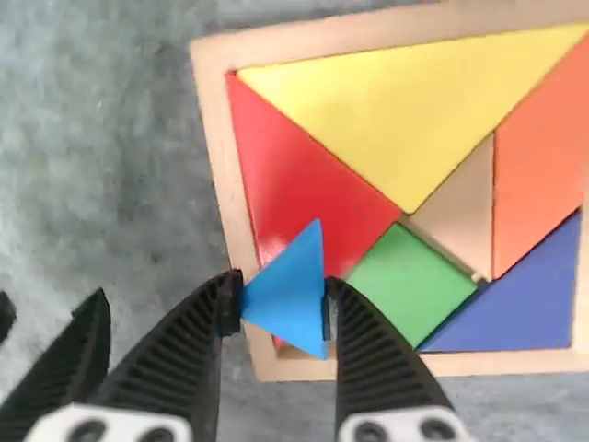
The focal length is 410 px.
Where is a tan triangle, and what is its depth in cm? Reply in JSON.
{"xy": [455, 216], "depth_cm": 13.2}
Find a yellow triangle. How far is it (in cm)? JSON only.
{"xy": [401, 114], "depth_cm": 12.4}
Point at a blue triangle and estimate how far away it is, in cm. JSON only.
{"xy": [522, 312], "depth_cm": 13.9}
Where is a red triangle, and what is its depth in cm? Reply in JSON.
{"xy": [297, 184], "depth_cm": 13.6}
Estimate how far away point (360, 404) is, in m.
0.083
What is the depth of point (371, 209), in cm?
13.5
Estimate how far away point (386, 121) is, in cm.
12.6
